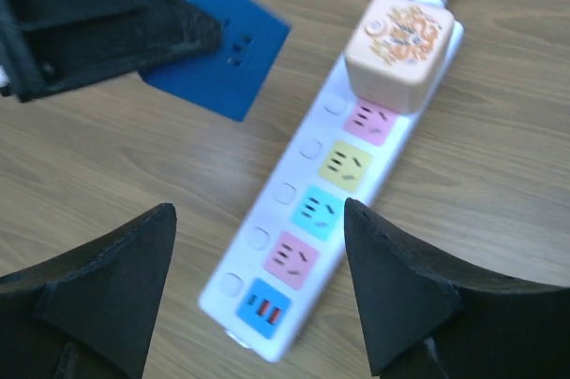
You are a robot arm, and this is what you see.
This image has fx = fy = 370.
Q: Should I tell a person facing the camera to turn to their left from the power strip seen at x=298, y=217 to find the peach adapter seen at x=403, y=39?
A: yes
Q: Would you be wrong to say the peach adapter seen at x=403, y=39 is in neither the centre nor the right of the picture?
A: yes
